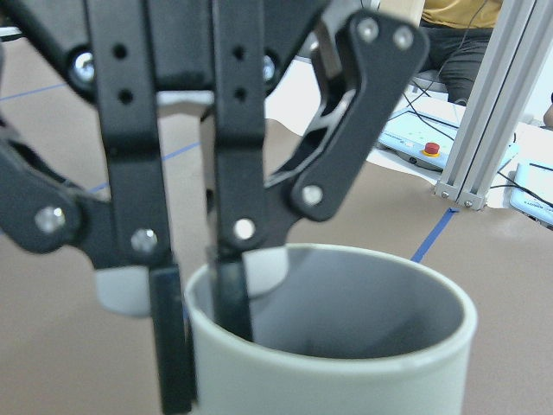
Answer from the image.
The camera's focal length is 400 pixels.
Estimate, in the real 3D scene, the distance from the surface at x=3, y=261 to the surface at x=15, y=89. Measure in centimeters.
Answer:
55 cm
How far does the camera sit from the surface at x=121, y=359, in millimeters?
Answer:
346 mm
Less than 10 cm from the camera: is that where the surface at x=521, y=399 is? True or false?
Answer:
False
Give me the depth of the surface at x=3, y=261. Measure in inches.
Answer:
17 in
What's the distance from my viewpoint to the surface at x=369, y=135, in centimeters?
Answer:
11 cm
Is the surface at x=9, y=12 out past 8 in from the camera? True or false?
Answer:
False
